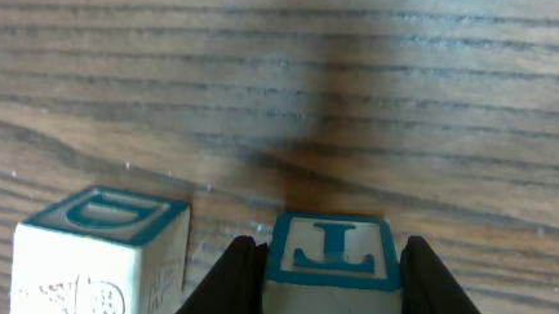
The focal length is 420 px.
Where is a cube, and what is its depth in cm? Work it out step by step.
Position in the image: (333, 277)
Edge pixels: (265, 279), (399, 279)
Size in pixels = 399 − 265 = 134 px
Real size ≈ 2.5 cm
Depth = focal length × real size / size in pixels = 420 × 2.5 / 134 = 7.8 cm
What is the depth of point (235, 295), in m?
0.071
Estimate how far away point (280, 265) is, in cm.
8.2
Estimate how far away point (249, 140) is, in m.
0.116
